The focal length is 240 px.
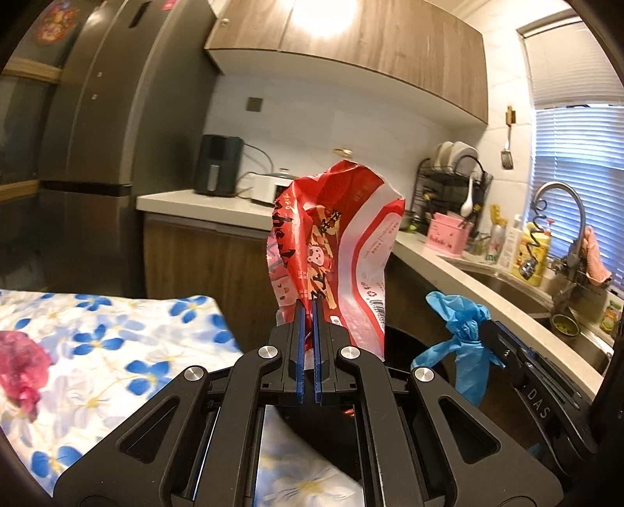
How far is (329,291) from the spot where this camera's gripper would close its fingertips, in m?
0.03

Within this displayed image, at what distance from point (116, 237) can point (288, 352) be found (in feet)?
2.83

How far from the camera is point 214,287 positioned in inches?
32.82

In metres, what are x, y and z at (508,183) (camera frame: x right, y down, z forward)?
(0.940, -0.309, 0.795)

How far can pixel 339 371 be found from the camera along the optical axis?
0.07 meters

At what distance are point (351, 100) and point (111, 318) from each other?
56.85 inches

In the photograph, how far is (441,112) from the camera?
3.387 ft

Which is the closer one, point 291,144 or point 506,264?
point 506,264

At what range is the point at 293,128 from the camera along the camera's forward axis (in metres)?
1.20

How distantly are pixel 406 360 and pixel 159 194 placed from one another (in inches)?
39.34

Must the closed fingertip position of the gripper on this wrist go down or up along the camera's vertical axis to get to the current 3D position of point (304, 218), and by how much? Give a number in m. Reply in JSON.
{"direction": "up", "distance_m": 0.054}

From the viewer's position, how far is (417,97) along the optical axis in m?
0.96

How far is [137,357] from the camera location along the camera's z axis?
0.26 meters

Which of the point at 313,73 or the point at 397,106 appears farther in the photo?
the point at 397,106

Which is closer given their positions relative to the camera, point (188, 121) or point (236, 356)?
point (236, 356)

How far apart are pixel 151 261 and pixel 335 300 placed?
2.981 feet

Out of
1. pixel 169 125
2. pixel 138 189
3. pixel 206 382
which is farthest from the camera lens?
pixel 169 125

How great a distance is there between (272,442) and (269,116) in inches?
54.20

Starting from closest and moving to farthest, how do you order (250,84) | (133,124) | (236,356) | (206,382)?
(206,382) < (236,356) < (133,124) < (250,84)

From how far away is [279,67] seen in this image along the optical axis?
950 millimetres

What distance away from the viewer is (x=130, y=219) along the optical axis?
68.6 cm

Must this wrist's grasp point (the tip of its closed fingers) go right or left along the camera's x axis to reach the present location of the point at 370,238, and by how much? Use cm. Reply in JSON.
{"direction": "right", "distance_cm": 4.8}

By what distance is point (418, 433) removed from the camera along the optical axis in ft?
0.17

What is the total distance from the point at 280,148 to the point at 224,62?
60.4cm

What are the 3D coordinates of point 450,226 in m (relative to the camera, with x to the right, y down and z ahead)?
(0.499, -0.080, 0.734)

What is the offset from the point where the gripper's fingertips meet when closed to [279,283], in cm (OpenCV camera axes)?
(-1.7, -1.5, 0.6)

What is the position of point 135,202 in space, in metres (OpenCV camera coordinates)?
(-0.648, -0.169, 0.698)
